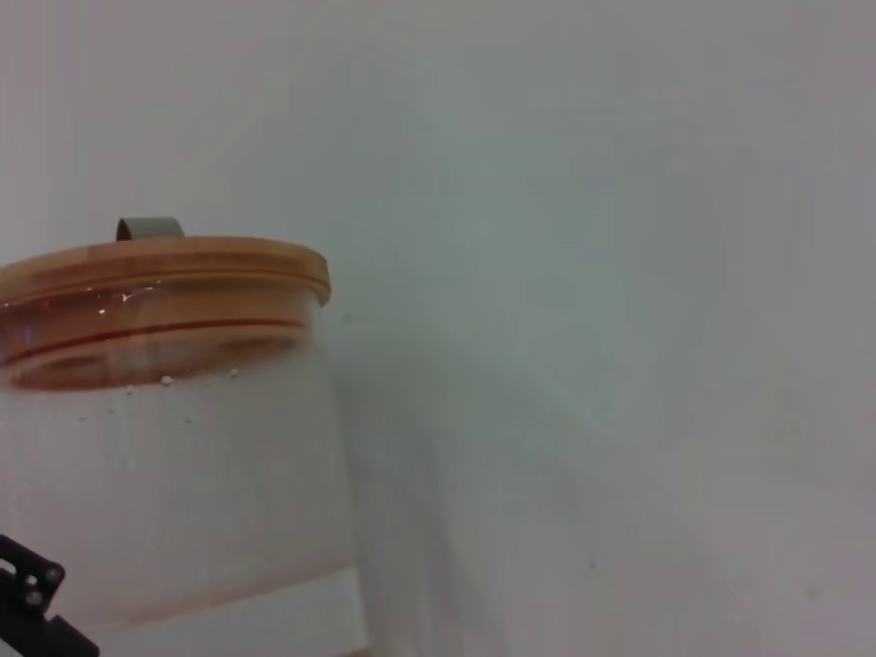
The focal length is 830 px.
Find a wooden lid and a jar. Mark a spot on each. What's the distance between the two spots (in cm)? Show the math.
Wooden lid: pixel (169, 259), depth ≈ 29.1 cm
Jar: pixel (171, 455), depth ≈ 30.6 cm
Offset in the image plane ≈ 7.1 cm
Depth offset = 30.6 - 29.1 = 1.5 cm
Straight-line distance = √(offset in the image plane² + depth offset²) = √(7.1² + 1.5²) = 7.3 cm
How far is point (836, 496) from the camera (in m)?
0.372
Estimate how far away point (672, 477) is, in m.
0.395
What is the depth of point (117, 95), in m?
0.537
